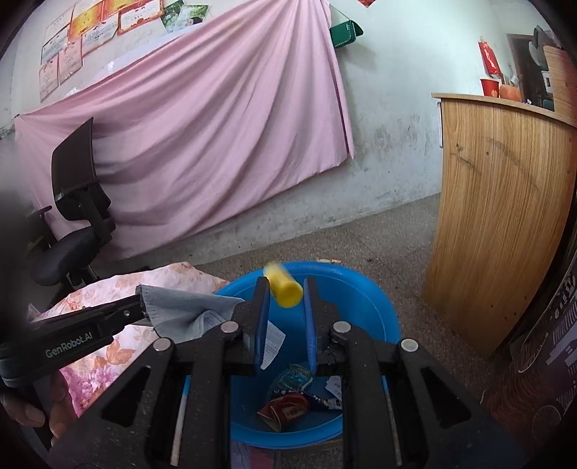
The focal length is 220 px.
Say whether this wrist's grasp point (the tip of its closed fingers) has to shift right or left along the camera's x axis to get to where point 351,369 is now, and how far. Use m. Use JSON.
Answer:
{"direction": "right", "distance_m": 0.019}

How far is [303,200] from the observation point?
1.19 m

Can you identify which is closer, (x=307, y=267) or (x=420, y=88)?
(x=307, y=267)

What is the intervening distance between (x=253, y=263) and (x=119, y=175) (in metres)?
0.83

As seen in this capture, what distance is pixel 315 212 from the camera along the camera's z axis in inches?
48.72

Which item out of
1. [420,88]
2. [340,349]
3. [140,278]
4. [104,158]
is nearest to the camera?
[340,349]

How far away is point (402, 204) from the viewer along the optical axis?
1.37m

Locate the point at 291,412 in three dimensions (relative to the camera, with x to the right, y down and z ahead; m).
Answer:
(0.012, 0.333, 0.301)

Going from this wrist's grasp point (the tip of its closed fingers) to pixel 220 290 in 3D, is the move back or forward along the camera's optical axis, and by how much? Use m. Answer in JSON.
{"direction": "forward", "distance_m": 0.190}

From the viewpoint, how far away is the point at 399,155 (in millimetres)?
1202

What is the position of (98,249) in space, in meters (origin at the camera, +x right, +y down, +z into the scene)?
(-0.893, 0.095, 0.774)

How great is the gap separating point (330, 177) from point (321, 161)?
0.15 meters

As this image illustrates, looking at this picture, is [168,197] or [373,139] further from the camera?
[373,139]

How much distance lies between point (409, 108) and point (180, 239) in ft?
5.07

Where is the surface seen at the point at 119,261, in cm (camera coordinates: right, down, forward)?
(-99.1, 18.8, 104.9)

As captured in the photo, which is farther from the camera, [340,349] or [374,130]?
[374,130]

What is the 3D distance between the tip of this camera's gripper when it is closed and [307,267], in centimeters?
20.3

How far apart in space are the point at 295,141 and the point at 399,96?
0.76m

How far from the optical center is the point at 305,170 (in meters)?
1.05

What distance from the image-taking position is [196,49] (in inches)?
26.89

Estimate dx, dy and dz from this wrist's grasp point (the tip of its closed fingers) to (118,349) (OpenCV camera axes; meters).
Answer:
(-0.200, 0.106, 0.050)

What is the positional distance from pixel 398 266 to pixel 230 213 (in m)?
0.83

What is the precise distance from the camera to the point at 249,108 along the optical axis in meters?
0.88

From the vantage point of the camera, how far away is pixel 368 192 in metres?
1.26

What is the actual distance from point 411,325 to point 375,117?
3.500ft

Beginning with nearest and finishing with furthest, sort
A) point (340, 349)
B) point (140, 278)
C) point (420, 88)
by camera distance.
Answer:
point (340, 349), point (140, 278), point (420, 88)

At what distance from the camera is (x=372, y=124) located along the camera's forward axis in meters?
1.08
